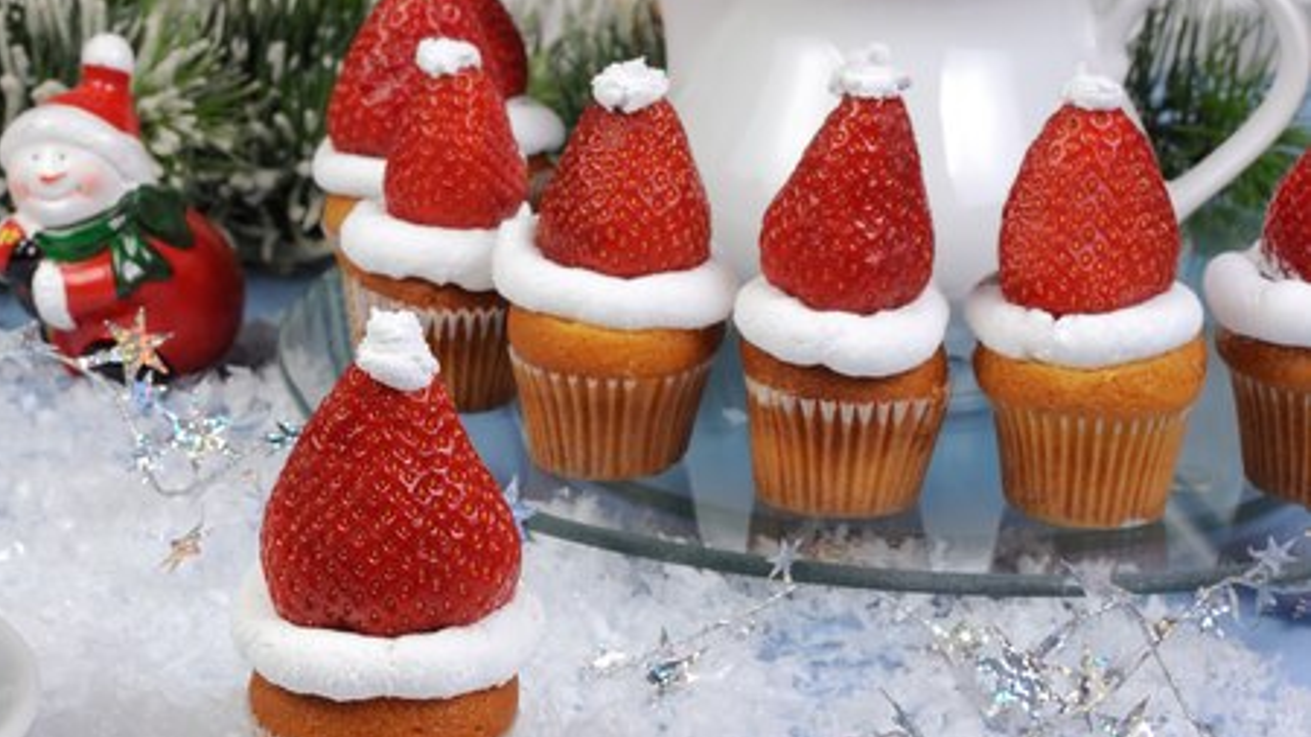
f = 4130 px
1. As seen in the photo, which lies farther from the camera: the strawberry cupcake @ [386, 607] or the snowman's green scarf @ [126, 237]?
That's the snowman's green scarf.
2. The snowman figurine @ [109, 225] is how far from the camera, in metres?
Depth: 0.921 metres.
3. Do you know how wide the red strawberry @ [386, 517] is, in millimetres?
Close to 42 millimetres.
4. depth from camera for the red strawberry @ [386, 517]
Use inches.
27.5 inches, roughly.
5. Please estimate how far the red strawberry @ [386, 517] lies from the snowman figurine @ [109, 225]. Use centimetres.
About 24.0 centimetres, straight-line.
